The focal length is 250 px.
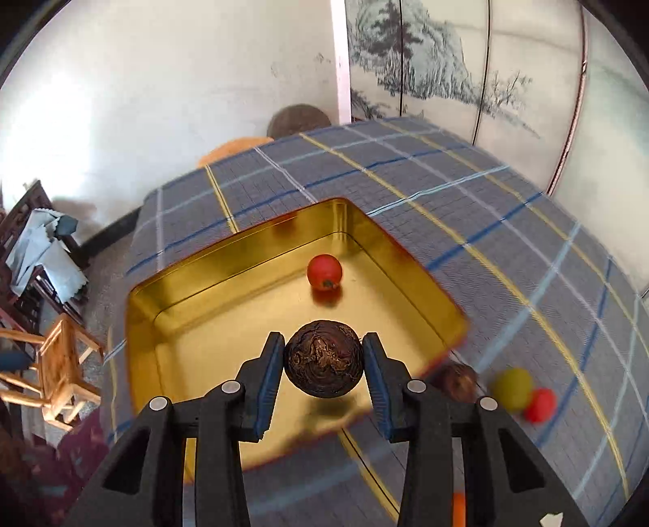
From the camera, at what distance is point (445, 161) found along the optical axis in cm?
39.4

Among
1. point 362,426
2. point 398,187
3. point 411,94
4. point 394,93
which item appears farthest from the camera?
point 394,93

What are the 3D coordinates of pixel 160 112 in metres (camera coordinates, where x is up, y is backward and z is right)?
(0.970, -1.007, -0.969)

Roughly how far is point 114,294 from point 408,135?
2.057ft

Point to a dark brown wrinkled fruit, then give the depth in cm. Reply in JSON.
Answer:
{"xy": [322, 363], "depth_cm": 10.3}

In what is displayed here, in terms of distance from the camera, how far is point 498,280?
8.76 inches

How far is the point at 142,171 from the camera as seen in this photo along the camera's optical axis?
1.197m

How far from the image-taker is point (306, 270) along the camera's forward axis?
0.809ft

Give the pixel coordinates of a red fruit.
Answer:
[539, 405]

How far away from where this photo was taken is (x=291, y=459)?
0.460ft

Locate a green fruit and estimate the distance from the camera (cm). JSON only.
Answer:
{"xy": [512, 387], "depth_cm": 13.1}

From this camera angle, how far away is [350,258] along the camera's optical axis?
25.2 cm

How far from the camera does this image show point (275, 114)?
54.93 inches

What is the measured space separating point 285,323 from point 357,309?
6.4 centimetres

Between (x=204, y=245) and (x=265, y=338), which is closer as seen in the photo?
(x=265, y=338)

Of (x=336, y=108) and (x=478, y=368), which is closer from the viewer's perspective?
(x=478, y=368)

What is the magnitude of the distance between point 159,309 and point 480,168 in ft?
1.844

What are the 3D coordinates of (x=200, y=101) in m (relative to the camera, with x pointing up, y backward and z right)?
(1.049, -1.094, -0.738)

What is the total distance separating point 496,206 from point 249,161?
17.35 inches

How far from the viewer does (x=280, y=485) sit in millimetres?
127
